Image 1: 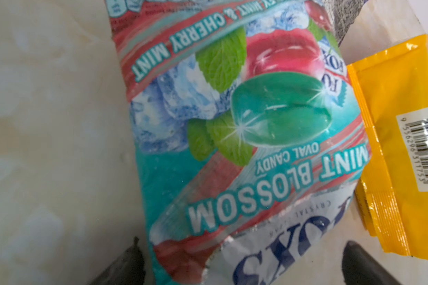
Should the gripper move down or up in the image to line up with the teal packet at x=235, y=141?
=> up
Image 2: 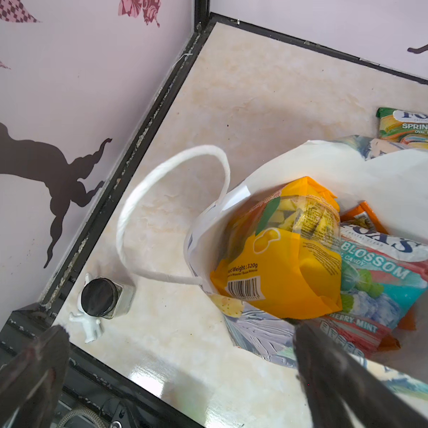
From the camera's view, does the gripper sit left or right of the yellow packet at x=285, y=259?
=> left
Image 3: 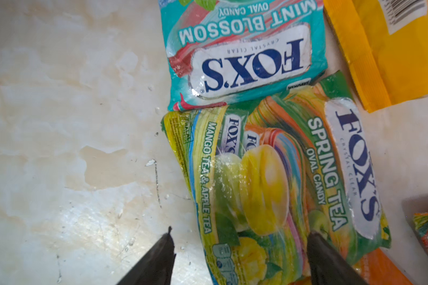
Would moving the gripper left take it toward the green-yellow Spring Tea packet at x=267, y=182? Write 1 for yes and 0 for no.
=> 0
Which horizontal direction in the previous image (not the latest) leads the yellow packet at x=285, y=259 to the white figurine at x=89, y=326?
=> left
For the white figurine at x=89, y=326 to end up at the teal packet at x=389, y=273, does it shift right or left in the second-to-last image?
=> right
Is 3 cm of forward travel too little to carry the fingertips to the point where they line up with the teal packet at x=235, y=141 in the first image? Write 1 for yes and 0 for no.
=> 0
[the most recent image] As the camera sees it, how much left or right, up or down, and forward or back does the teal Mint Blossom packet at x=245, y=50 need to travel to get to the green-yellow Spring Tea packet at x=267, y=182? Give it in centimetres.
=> right: 1.3, down: 8.3, back: 1.1
